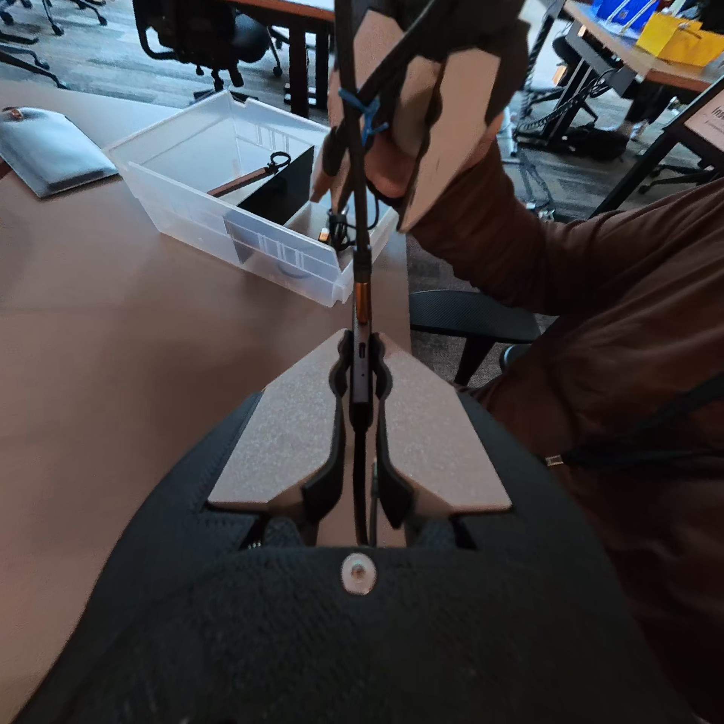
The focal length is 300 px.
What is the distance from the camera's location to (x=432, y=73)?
168mm

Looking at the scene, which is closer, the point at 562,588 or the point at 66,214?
the point at 562,588

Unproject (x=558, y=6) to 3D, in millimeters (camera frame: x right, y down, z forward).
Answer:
(1329, -2405, 2057)

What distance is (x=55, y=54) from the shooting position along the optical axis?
2.191 metres

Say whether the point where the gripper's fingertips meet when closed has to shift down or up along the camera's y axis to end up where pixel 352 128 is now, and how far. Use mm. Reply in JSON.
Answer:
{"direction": "up", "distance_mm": 69}

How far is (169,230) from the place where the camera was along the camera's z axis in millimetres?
401

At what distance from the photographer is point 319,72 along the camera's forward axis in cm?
204.0

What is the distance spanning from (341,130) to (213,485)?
5.54 inches

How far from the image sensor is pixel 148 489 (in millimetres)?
260

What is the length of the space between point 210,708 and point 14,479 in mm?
347

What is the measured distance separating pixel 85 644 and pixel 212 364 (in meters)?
0.308

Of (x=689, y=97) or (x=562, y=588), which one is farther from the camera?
(x=689, y=97)

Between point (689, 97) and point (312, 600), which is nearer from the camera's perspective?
point (312, 600)

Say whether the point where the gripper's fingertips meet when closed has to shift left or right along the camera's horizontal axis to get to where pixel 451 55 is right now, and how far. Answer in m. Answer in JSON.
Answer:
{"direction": "right", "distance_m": 0.042}

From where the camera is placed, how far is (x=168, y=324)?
1.128 ft

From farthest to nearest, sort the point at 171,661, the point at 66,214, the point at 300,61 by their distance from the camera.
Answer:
1. the point at 300,61
2. the point at 66,214
3. the point at 171,661

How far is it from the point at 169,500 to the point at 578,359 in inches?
14.85

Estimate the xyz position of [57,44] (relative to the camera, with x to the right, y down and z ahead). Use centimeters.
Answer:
(-227.6, -237.7, 227.3)

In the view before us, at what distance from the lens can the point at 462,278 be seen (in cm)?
37.5

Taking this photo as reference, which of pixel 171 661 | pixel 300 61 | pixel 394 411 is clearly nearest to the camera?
pixel 171 661

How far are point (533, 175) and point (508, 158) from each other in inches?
10.58

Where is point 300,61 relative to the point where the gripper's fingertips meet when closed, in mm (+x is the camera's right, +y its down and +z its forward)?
(-267, -1298, 1173)

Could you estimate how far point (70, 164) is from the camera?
1.462ft

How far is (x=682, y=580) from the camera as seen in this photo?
8.35 inches

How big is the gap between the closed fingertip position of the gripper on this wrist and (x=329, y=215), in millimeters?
359

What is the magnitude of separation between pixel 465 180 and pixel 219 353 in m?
0.297

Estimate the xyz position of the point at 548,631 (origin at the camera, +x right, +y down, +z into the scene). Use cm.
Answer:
(2.7, 3.9, 4.4)
